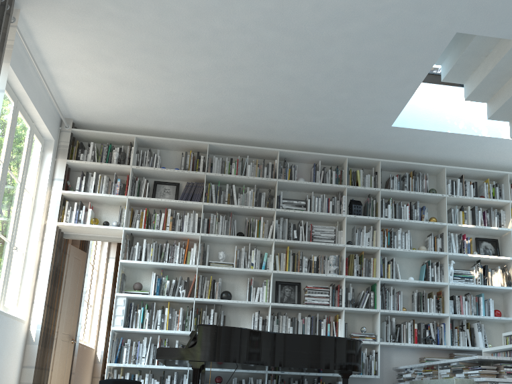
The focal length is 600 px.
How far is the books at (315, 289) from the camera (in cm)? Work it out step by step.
Opposite edges: (304, 289), (329, 289)
Real size ≈ 29.6 cm
Size in pixels = 329 - 304 = 25 px
Depth = focal length × real size / size in pixels = 600 × 29.6 / 25 = 710.4 cm
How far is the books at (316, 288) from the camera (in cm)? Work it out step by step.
Opposite edges: (304, 288), (329, 288)
Real size ≈ 29.7 cm
Size in pixels = 329 - 304 = 25 px
Depth = focal length × real size / size in pixels = 600 × 29.7 / 25 = 712.8 cm
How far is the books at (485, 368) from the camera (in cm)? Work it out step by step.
Opposite edges: (470, 368), (497, 368)
Real size ≈ 22.2 cm
Size in pixels = 497 - 470 = 27 px
Depth = focal length × real size / size in pixels = 600 × 22.2 / 27 = 493.3 cm
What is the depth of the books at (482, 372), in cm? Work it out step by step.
Opposite edges: (463, 372), (497, 372)
Real size ≈ 28.5 cm
Size in pixels = 497 - 463 = 34 px
Depth = focal length × real size / size in pixels = 600 × 28.5 / 34 = 502.9 cm
